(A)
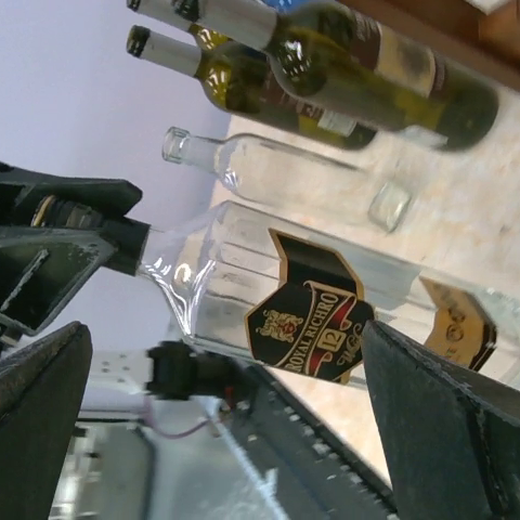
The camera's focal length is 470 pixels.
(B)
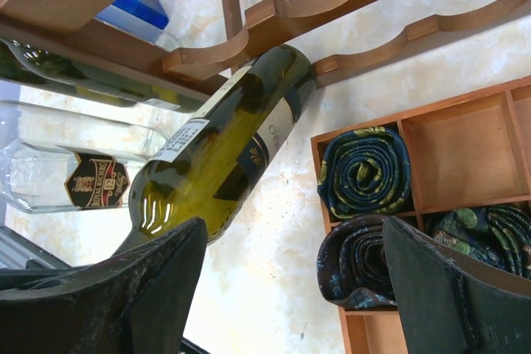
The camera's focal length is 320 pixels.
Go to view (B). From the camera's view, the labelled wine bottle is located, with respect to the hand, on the left.
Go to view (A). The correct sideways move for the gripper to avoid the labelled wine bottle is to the left.
